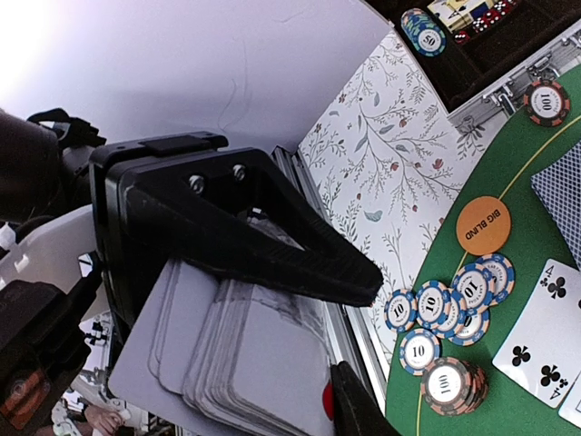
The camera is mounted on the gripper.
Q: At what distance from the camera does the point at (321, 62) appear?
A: 48.5 centimetres
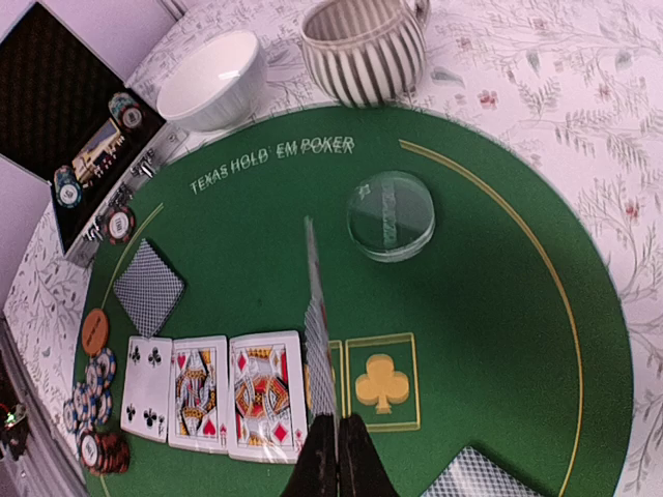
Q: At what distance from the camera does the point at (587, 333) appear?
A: 16.6 centimetres
